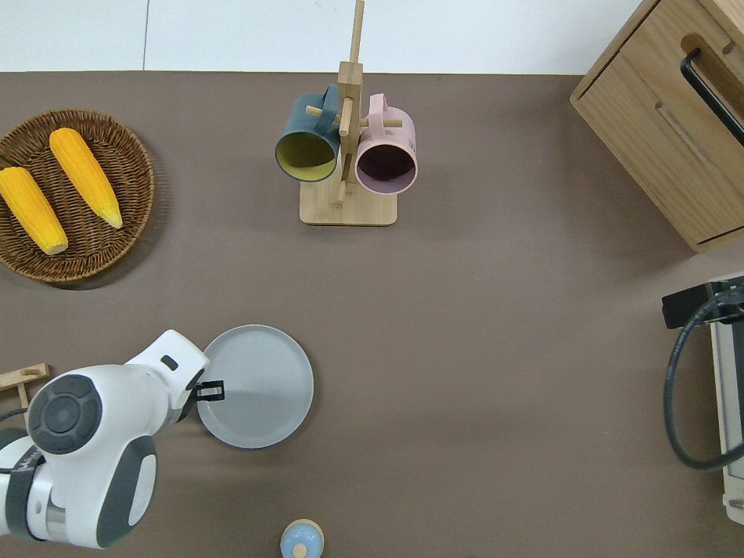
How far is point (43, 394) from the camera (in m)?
0.496
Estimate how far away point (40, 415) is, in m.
0.489
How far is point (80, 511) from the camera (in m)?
0.503
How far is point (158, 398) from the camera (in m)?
0.600
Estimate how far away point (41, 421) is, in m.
0.487
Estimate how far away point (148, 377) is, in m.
0.601
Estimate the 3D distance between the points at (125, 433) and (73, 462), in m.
0.053
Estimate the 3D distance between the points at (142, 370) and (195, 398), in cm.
13.0
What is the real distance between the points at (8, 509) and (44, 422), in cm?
10.2
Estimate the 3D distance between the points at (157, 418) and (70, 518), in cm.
12.6
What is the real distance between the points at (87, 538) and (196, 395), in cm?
23.5
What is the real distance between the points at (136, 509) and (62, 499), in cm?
7.3
